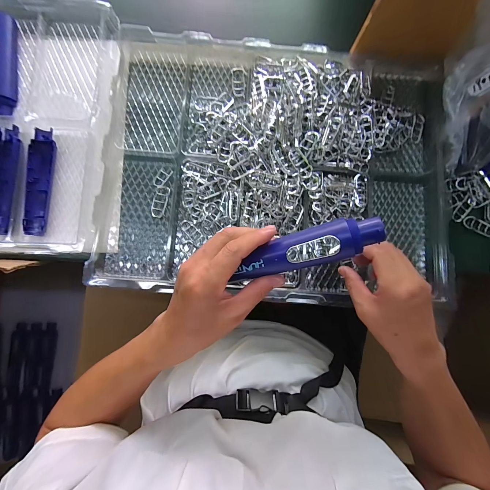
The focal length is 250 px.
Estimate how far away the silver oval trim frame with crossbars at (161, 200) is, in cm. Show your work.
Edge pixels: (164, 186), (155, 218)
Actual size: about 5.4 cm
Size in the image = sqrt((164 - 155)^2 + (218 - 186)^2) = 33 px
Depth = focal length * actual size / size in the image = 250 * 5.4 / 33 = 40.9 cm
